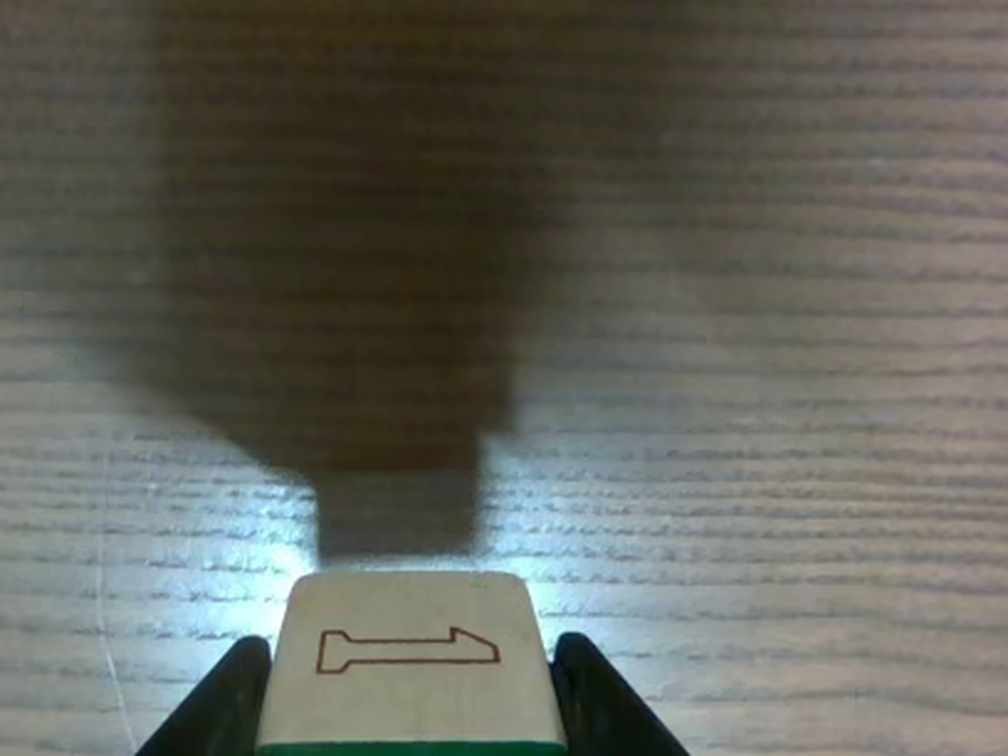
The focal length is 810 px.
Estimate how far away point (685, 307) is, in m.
0.114
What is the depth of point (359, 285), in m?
0.111
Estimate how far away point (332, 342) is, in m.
0.114
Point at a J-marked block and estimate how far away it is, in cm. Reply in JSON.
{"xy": [408, 725], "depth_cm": 7.4}
